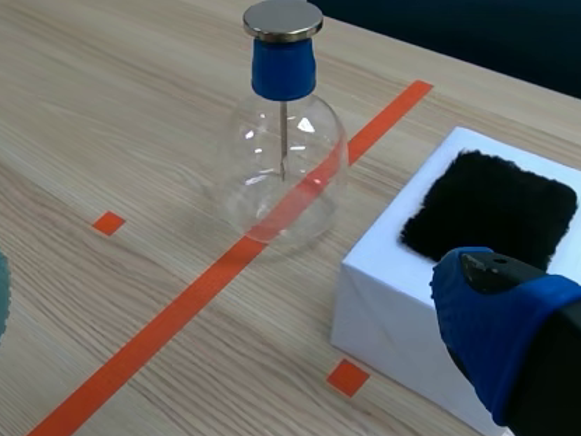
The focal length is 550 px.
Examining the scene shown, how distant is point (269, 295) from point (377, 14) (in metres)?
0.434

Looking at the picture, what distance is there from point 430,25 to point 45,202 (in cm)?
46.0

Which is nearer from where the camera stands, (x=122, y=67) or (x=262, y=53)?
(x=262, y=53)

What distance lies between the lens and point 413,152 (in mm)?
478

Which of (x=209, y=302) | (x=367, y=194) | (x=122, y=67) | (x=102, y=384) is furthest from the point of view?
(x=122, y=67)

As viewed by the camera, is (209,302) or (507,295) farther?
(209,302)

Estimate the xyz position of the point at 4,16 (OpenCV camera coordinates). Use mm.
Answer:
(-350, -247, 668)

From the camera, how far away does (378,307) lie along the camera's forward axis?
0.944 ft

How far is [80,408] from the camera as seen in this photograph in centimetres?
30.9

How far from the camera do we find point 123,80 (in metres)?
0.562

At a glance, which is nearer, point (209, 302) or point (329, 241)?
point (209, 302)

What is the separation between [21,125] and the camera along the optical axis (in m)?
0.507

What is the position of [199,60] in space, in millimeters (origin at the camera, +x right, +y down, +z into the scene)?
(-97, -166, 590)

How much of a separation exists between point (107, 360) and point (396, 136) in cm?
30.9

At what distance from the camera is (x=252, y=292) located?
1.218 feet

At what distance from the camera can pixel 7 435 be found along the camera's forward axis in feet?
0.974

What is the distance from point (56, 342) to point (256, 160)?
173 millimetres

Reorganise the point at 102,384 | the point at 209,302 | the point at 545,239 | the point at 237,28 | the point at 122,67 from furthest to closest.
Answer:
1. the point at 237,28
2. the point at 122,67
3. the point at 209,302
4. the point at 102,384
5. the point at 545,239

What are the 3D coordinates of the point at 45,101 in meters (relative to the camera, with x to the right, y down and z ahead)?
(-0.241, -0.114, 0.534)

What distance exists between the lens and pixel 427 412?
30.9 centimetres

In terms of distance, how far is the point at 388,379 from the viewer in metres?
0.324

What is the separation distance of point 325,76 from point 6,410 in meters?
0.415

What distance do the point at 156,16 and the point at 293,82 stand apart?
1.321 feet
